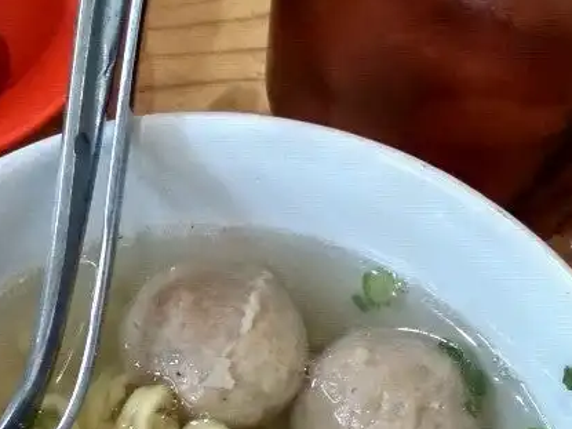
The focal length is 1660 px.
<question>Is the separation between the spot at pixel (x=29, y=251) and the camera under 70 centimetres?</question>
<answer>Yes.</answer>
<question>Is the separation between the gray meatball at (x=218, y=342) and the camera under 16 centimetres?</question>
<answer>No.</answer>
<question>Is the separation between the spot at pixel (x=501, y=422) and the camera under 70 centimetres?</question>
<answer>Yes.</answer>
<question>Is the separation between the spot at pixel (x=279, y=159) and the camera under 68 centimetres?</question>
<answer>Yes.</answer>
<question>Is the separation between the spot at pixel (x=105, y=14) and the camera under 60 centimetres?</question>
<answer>Yes.</answer>
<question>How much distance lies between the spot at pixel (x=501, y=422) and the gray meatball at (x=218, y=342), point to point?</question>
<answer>About 5.9 centimetres.</answer>
